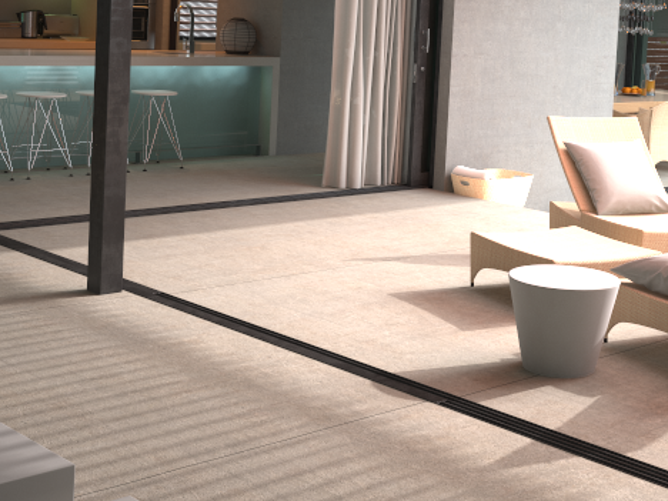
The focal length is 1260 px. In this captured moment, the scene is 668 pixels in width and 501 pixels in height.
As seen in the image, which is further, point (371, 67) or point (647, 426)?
point (371, 67)

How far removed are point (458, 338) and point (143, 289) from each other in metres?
1.65

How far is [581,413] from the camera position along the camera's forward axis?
15.9 ft

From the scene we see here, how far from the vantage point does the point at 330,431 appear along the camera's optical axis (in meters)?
4.52

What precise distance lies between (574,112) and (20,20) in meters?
5.48

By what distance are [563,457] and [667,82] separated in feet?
50.7

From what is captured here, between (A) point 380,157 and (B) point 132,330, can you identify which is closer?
(B) point 132,330

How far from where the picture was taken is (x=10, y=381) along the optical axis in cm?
498

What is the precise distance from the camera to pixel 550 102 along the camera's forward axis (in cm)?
1076

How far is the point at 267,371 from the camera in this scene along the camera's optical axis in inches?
204

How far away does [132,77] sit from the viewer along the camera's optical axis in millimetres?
10723

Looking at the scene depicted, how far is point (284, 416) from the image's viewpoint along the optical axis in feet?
15.3

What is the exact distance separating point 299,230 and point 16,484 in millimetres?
4930

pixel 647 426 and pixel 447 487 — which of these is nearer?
pixel 447 487

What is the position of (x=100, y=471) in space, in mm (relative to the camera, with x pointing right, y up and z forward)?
(-713, -673, 4127)

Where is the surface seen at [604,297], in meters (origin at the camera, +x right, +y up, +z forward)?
(1.11, -0.20, 5.17)

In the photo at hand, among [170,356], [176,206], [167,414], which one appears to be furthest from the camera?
[176,206]

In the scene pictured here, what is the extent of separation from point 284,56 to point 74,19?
2587 mm

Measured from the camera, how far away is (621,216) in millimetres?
7630

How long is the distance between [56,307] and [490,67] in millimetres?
5148

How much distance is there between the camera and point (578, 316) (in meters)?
5.16

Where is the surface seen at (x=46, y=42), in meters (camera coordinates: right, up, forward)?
(-2.73, 1.99, 12.20)

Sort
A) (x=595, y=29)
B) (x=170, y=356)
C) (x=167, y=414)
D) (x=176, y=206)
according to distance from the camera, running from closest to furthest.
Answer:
(x=167, y=414) < (x=170, y=356) < (x=176, y=206) < (x=595, y=29)
